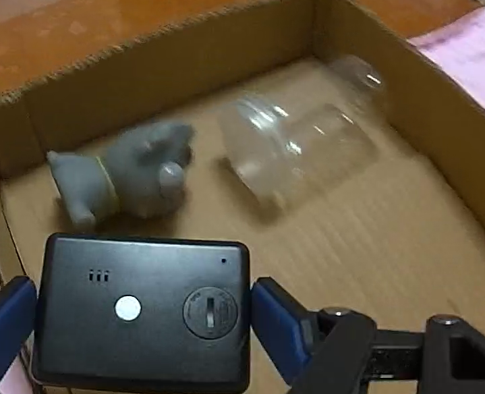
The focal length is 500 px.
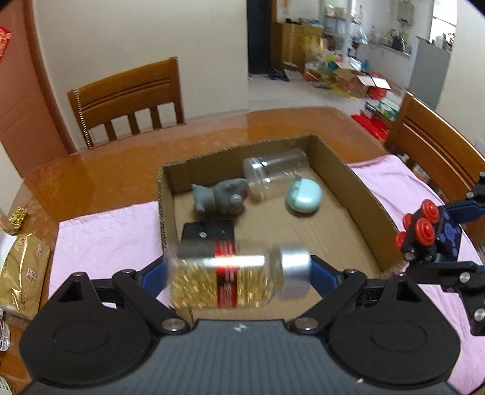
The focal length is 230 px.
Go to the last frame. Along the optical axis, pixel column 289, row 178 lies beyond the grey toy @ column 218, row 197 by 2 inches.
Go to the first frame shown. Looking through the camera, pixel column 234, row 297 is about 6 inches away.
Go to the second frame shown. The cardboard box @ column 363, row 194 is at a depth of 10 inches.
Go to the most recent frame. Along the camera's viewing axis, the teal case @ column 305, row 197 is 12 inches out.
